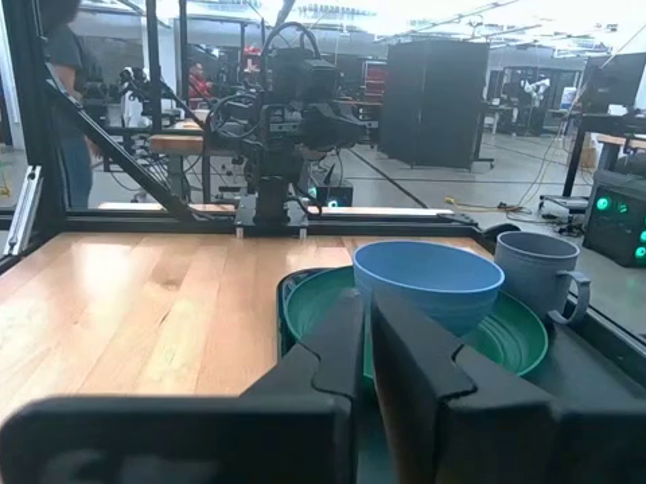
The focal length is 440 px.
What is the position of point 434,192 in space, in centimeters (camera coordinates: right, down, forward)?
(106.3, -47.1, 420.1)

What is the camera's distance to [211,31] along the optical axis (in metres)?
3.54

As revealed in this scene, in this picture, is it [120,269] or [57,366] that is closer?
[57,366]

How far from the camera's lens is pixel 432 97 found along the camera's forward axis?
16.218 ft

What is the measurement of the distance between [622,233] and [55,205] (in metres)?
3.63

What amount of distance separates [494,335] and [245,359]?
9.82 inches

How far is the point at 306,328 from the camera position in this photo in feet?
1.48

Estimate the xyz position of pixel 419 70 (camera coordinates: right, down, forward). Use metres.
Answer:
(1.073, -1.917, 4.880)

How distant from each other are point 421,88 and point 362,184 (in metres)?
1.54

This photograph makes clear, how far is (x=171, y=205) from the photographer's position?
71.5cm

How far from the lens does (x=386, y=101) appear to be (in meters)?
5.08

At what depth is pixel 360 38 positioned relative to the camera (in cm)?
469.5

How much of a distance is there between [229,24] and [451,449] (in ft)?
13.02

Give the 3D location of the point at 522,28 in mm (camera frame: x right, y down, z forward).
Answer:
(2124, -2269, 4622)

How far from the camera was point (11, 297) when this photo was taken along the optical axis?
49.6 centimetres

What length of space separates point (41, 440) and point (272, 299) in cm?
49.2

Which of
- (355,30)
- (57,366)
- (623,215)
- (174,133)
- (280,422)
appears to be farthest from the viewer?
(355,30)

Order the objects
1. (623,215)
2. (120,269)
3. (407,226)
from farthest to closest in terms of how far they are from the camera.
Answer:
(623,215) > (407,226) > (120,269)

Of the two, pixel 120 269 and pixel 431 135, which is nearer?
pixel 120 269

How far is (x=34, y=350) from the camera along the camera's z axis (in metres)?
0.40

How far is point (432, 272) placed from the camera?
0.49m

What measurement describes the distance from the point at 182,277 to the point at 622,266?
3533 mm

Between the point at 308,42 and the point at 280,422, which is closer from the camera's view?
the point at 280,422
